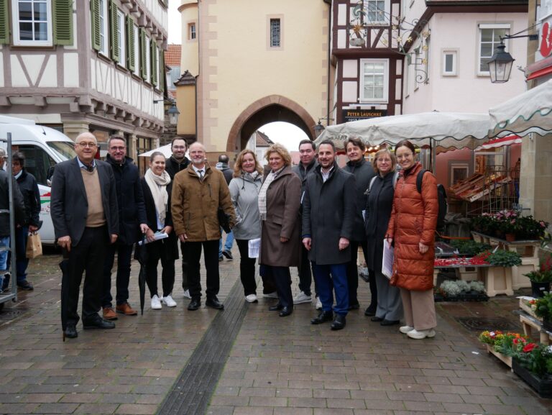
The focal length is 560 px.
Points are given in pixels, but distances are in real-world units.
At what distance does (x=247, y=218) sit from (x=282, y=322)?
1334mm

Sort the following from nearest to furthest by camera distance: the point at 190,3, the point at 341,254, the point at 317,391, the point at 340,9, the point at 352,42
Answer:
1. the point at 317,391
2. the point at 341,254
3. the point at 352,42
4. the point at 340,9
5. the point at 190,3

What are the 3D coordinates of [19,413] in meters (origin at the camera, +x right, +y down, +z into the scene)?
(-1.71, 1.37, 3.71)

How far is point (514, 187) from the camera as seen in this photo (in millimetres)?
11219

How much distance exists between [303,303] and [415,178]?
2.34 meters

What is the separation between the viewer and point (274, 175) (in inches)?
244

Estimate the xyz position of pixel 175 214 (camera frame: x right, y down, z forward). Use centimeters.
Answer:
(-110, 8, 604)

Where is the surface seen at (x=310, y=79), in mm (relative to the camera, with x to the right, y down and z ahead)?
(1513, -5669, 24672)

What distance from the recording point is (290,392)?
13.3ft

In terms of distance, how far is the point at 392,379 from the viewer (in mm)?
4312

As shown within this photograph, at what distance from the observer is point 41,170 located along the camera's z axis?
11.3m

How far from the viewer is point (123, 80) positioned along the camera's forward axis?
18.0 metres

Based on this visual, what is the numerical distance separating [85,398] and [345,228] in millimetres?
2837

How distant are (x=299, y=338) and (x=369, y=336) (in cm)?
69

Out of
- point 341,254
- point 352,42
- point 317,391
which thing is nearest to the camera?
point 317,391

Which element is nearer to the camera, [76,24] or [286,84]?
[76,24]

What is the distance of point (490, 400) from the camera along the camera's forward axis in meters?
3.94

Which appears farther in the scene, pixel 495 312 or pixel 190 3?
pixel 190 3

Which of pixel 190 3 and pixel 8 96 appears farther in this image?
pixel 190 3

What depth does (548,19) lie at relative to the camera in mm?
8953

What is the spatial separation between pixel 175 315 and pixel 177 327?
0.48 m

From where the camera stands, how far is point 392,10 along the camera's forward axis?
848 inches

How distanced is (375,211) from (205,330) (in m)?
2.11
